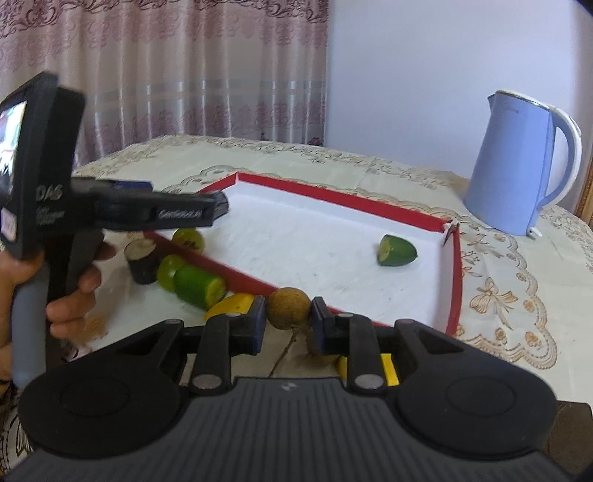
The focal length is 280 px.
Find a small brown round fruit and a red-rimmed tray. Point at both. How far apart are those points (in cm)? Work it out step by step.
Small brown round fruit: pixel (288, 308), depth ≈ 13.1 cm
Red-rimmed tray: pixel (453, 282), depth ≈ 22.0 cm
Difference across the image ≈ 15.3 cm
Depth difference = 22.0 − 13.1 = 8.9 cm
Total distance = √(difference across the image² + depth difference²) = √(15.3² + 8.9²) = 17.7 cm
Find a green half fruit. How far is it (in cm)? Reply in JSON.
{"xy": [396, 250], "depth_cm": 25.9}
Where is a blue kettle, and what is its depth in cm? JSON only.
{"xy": [519, 167], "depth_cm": 30.9}
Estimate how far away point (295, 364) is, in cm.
18.1
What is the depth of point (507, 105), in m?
0.294
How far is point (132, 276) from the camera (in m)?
0.247
